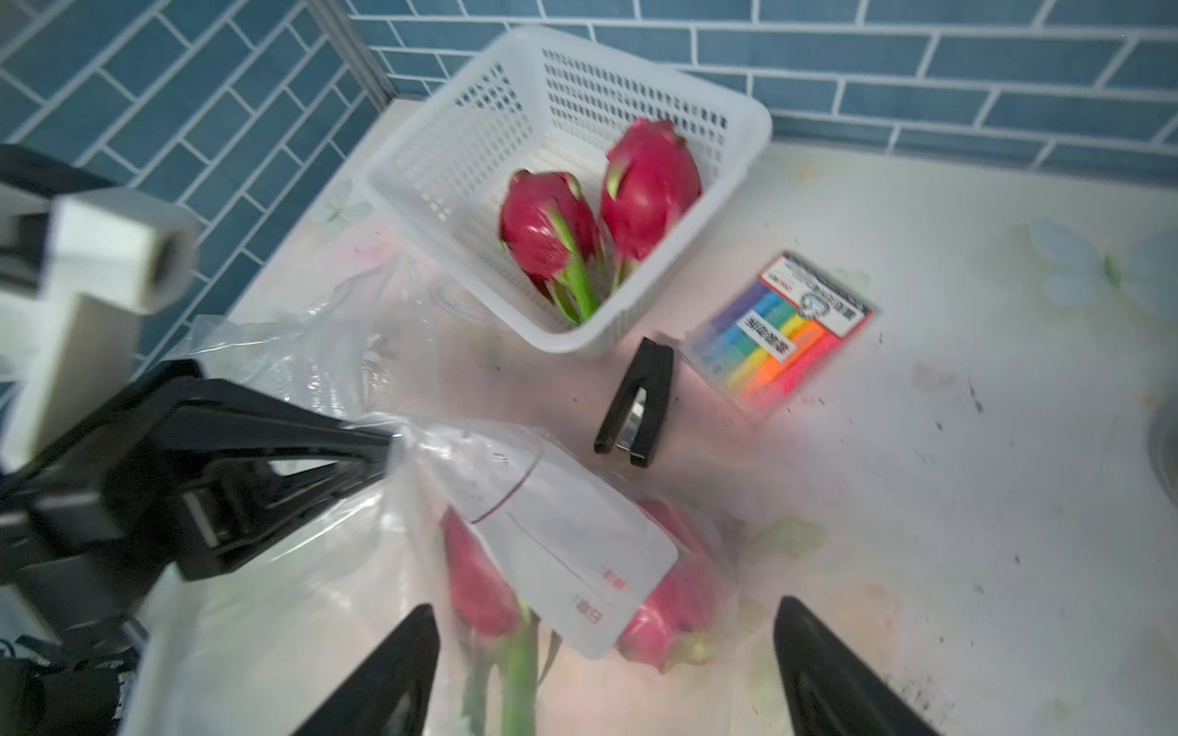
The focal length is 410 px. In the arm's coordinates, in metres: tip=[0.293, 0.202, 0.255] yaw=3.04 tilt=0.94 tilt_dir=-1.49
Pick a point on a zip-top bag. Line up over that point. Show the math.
Zip-top bag: at (574, 542)
Going straight down, the gripper lands at: (661, 607)
Gap right in the image ≈ -0.032 m
Gap up in the image ≈ 0.026 m
Image right, in the arm's axes = (cos(yaw), sin(yaw)) = (cos(3.04), sin(3.04)) = (-0.995, 0.101)
Image up, in the arm's axes = (-sin(yaw), cos(yaw)) = (-0.101, -0.995)
Move = gap right × image right + gap up × image up = -0.032 × (-0.995, 0.101) + 0.026 × (-0.101, -0.995) = (0.029, -0.029) m
Target = tip + move = (0.293, 0.202) + (0.029, -0.029) = (0.322, 0.173) m
Length of the move = √(0.029² + (-0.029)²) = 0.041 m
Lined up to begin with (within 0.02 m)? 0.041 ≥ 0.02, so no
